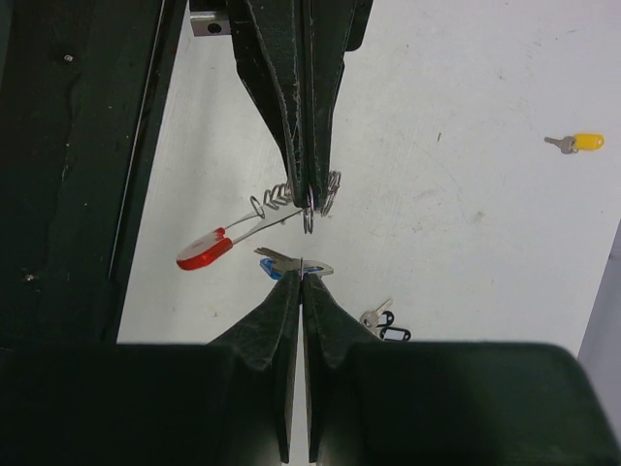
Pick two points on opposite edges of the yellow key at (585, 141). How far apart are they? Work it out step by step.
Real size ≈ 4.5 cm
Opposite edges: (574, 141), (604, 141)
Apparent size = 604 − 574 = 30 px
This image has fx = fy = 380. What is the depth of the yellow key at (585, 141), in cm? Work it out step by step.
Depth = focal length × real size / apparent size = 380 × 4.5 / 30 = 57.0 cm
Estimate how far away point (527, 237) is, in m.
0.571
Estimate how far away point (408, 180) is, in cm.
51.5
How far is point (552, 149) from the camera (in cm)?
55.8
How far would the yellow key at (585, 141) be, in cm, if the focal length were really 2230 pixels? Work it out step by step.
Depth = focal length × real size / apparent size = 2230 × 4.5 / 30 = 334.5 cm
